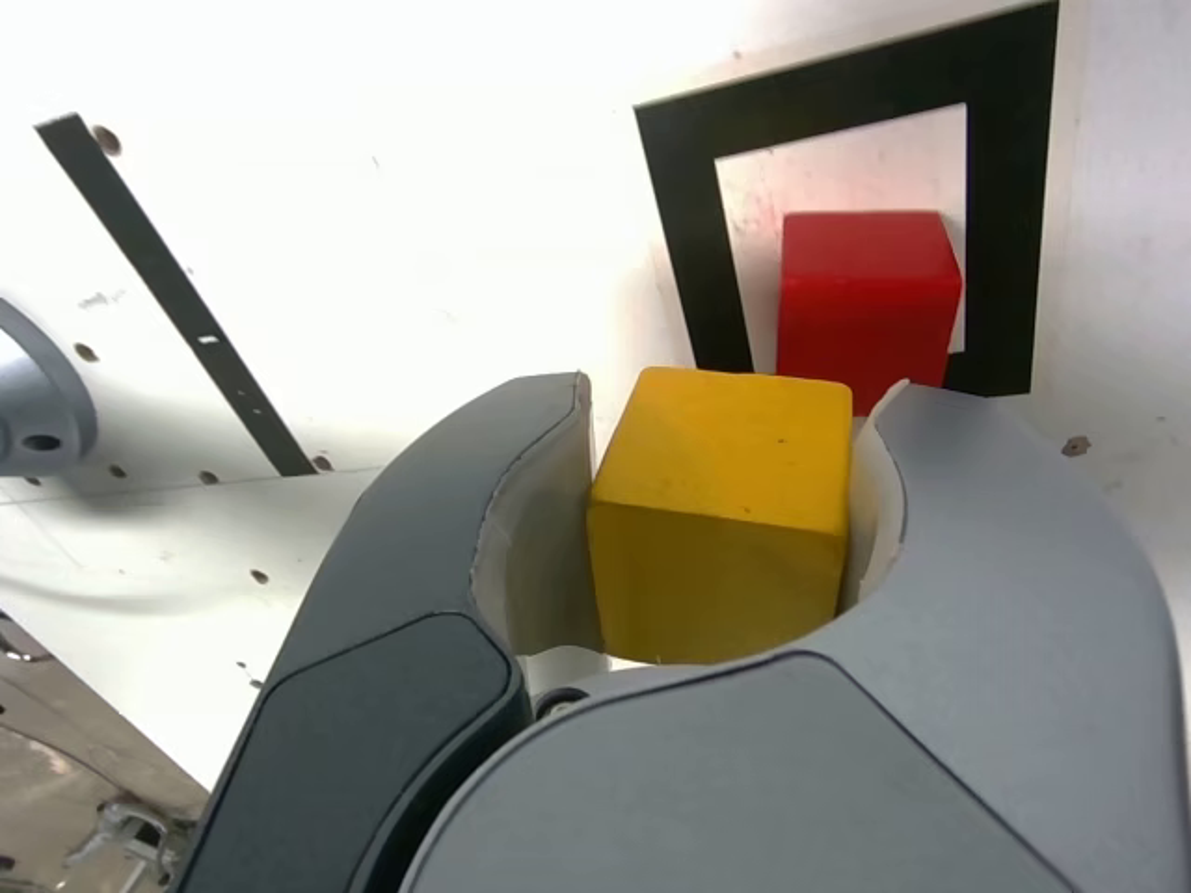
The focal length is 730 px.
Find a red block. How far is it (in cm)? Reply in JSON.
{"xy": [869, 279], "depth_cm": 16.7}
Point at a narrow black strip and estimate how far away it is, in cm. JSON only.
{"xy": [67, 138], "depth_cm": 23.2}
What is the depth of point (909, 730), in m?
0.055
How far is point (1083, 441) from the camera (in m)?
0.224
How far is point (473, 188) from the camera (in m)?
0.214
